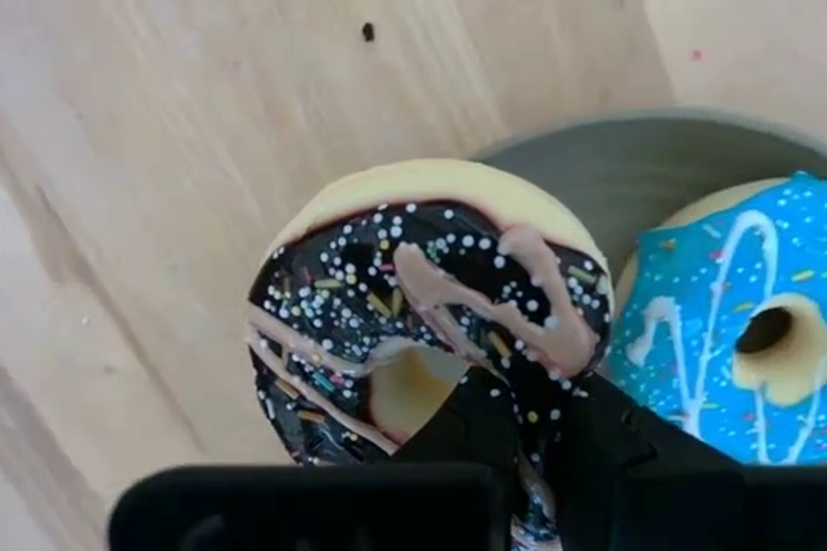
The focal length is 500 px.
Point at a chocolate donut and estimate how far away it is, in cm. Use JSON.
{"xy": [434, 257], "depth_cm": 8.3}
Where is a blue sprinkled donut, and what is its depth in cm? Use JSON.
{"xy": [812, 244], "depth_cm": 12.2}
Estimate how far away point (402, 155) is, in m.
0.152
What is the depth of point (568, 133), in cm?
14.9
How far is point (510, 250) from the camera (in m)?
0.081
